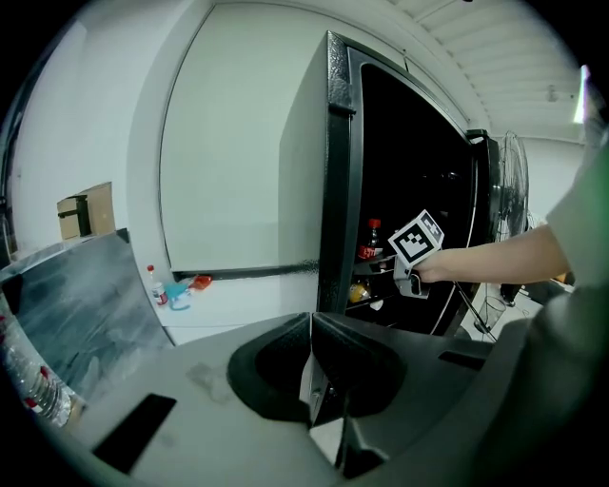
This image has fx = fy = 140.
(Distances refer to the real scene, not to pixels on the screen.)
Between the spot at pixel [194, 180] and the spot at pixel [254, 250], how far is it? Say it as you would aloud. Nineteen inches.
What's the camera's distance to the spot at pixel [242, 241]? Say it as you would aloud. Twenty-eight inches.
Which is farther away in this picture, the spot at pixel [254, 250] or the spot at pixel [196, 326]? The spot at pixel [254, 250].
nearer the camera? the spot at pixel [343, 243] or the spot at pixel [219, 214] The spot at pixel [343, 243].
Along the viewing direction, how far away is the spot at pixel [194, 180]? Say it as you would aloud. Twenty-two inches.
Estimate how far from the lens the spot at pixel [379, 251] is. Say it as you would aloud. Twelve inches.
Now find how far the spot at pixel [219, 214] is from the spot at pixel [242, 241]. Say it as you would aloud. Seven inches.
